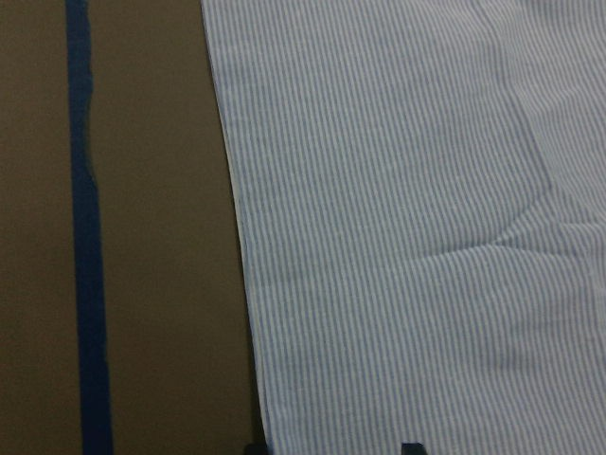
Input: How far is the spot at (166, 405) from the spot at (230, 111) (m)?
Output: 0.118 m
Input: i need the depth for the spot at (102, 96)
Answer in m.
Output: 0.186 m
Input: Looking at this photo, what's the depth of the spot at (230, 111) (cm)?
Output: 18.6 cm
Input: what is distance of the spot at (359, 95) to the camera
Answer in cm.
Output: 19.4 cm
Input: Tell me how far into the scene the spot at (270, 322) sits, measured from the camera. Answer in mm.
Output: 167 mm
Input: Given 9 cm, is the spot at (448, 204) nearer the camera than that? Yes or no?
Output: no
